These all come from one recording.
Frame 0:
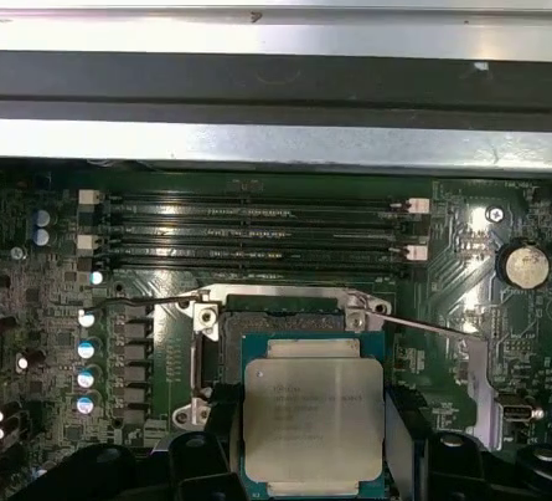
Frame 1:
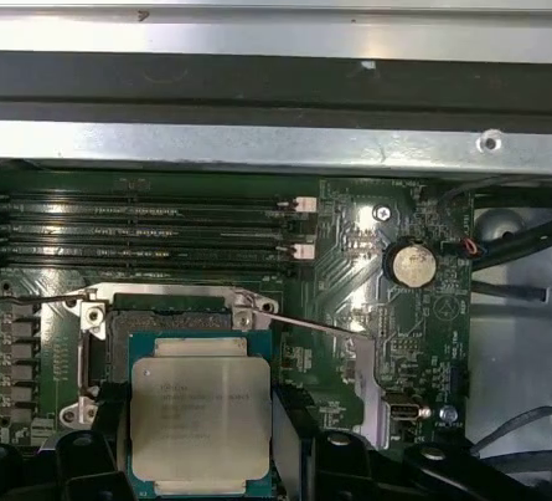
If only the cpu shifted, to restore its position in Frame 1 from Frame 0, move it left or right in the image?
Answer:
left
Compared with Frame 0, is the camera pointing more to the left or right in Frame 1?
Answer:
right
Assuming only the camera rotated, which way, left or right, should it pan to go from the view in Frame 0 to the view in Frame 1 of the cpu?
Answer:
right
